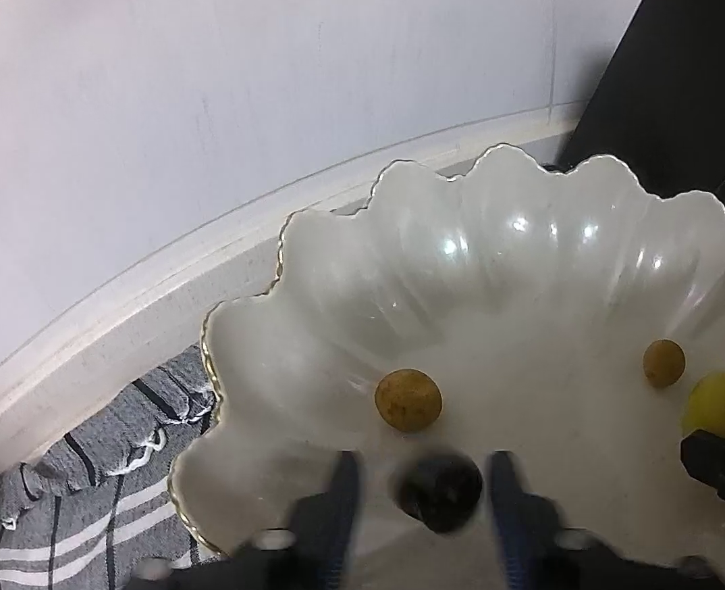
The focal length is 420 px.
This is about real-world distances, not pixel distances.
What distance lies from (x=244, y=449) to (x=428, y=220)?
0.142 metres

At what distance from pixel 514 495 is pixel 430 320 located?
12.6 cm

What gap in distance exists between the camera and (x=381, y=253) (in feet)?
0.673

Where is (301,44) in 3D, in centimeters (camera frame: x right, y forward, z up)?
(-3.7, 19.3, 13.4)

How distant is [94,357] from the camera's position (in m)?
0.214

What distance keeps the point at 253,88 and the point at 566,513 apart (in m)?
0.249

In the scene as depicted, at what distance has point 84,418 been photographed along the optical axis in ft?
0.698

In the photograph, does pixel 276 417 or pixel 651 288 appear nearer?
pixel 276 417

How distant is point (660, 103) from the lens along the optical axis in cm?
18.1

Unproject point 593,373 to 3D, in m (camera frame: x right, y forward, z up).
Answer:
(0.110, 0.174, -0.035)

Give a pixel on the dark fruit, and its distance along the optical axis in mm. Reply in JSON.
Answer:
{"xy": [438, 490], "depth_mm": 101}

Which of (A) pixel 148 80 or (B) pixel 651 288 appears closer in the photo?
(A) pixel 148 80

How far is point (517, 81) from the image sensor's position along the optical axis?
0.266 m

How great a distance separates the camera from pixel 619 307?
192 millimetres

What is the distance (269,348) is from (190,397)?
0.083 metres

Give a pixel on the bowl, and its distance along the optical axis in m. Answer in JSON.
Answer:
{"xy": [496, 249], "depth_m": 0.216}

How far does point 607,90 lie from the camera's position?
0.215 meters

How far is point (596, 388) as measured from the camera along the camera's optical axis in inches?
6.62

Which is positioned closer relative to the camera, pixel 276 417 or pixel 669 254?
pixel 276 417
